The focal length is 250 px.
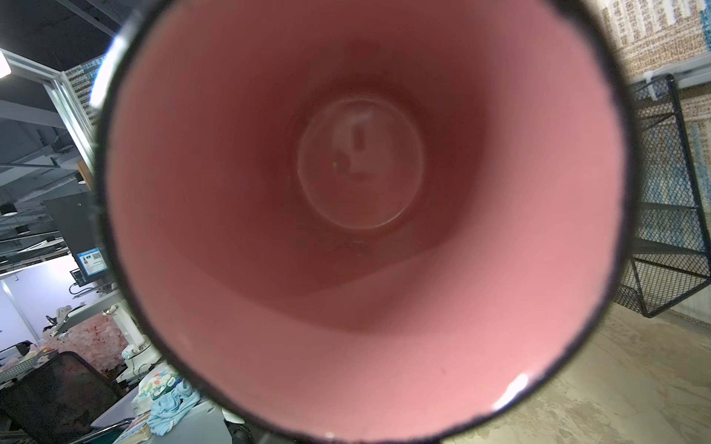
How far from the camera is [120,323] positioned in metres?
1.102

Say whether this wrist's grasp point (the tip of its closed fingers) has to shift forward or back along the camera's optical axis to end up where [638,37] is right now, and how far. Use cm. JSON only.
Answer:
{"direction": "forward", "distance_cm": 27.0}

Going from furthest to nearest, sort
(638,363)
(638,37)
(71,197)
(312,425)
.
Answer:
(71,197) → (638,363) → (638,37) → (312,425)

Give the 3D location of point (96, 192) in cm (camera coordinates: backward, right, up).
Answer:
(-4.1, -4.2, 0.4)

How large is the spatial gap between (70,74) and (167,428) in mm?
916

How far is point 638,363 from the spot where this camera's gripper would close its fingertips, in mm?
568

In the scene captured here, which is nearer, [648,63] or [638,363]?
[648,63]

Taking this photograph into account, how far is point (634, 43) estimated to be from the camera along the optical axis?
371 mm

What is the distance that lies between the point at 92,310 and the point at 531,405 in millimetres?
1124

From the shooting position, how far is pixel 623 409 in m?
0.351

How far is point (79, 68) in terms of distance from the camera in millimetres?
633

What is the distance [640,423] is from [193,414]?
3.169 ft

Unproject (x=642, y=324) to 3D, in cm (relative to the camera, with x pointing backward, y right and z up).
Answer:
(-44.4, 51.9, -17.6)

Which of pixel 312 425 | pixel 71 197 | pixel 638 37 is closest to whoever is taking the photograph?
pixel 312 425

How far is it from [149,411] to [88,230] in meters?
0.541

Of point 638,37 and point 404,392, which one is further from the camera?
point 638,37

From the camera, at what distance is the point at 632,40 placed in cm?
37.3

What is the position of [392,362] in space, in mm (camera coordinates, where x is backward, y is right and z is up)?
(-64, 10, -34)

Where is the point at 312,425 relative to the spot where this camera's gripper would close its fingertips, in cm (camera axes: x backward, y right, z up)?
(4.4, -0.7, 1.2)

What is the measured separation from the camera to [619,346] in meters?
0.427

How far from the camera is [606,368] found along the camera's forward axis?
15.97 inches

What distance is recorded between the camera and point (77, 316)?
71.7 centimetres

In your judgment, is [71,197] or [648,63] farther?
[71,197]

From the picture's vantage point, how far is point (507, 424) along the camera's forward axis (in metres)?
0.391

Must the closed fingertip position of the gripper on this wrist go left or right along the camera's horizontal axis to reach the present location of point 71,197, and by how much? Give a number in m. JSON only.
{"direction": "left", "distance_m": 0.788}

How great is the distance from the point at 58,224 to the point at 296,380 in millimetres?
1007

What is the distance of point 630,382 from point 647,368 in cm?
3.8
